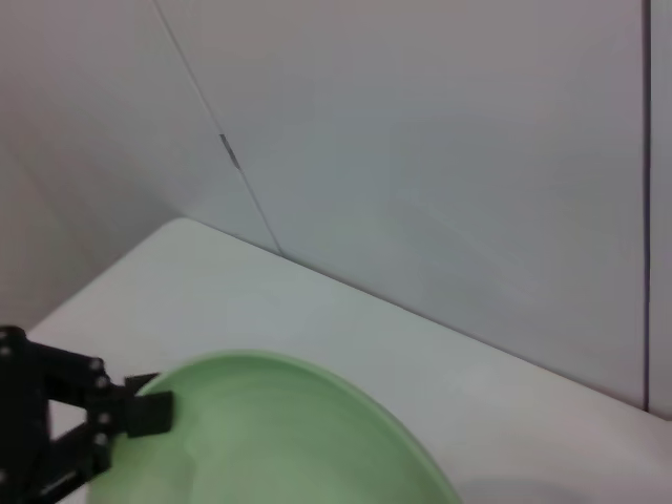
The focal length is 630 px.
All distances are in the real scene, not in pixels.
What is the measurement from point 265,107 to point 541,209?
236 mm

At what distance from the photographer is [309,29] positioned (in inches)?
15.75

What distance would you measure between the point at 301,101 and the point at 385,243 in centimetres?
13.9

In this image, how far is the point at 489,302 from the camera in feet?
1.60

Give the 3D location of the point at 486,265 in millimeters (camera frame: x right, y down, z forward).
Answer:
(103, 8, 455)

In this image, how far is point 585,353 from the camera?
17.82 inches

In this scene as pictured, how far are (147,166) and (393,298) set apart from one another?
0.37 m

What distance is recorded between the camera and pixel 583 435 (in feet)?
1.49

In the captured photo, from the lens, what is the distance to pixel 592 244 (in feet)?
1.21

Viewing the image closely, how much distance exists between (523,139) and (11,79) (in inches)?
30.60

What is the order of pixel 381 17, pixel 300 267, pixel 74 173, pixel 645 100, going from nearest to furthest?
1. pixel 645 100
2. pixel 381 17
3. pixel 300 267
4. pixel 74 173

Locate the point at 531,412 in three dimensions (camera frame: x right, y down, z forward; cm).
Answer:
(14.1, 11.9, 47.9)

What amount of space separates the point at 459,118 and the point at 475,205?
0.227ft

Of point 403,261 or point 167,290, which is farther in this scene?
point 167,290

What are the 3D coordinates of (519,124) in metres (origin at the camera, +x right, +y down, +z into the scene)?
(0.094, -0.069, 0.342)

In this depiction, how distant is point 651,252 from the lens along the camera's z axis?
34.5cm

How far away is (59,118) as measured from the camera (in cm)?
85.8

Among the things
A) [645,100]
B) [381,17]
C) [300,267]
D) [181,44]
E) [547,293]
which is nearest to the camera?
[645,100]

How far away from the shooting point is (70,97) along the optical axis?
774 millimetres

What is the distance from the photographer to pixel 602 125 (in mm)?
309

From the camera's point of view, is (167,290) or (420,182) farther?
(167,290)

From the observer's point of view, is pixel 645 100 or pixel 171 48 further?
pixel 171 48

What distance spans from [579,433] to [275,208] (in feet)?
1.10
